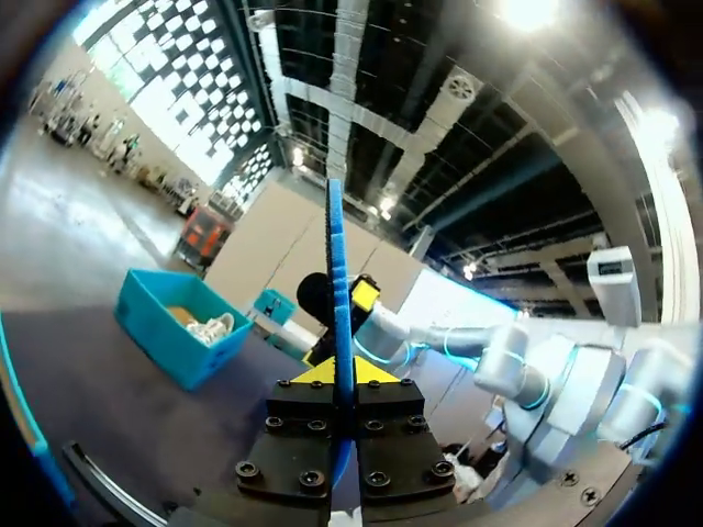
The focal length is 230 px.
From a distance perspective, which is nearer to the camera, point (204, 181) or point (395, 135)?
point (395, 135)

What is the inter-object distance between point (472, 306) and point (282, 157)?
7.731 metres

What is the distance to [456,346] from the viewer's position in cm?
60.3

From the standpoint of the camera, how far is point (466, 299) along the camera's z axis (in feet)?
6.364

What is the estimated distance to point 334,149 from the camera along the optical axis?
582.2 centimetres

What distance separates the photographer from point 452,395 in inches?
85.59

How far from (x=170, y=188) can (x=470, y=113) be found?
25.163 feet

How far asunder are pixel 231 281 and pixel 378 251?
5.659 feet

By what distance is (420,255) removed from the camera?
20.721 feet

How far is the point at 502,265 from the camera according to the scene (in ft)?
17.694

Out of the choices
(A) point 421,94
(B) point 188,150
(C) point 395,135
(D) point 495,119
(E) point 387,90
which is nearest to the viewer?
(D) point 495,119

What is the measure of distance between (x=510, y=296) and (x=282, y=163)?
861.1cm

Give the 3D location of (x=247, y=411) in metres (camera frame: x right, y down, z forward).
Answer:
(-0.260, 0.364, 0.473)

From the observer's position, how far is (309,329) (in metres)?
2.301

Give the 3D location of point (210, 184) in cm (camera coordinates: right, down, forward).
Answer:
(-435.5, -263.7, 600.4)

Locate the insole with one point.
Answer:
[335,264]

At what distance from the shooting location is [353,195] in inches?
290.95

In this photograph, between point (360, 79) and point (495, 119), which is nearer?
point (495, 119)
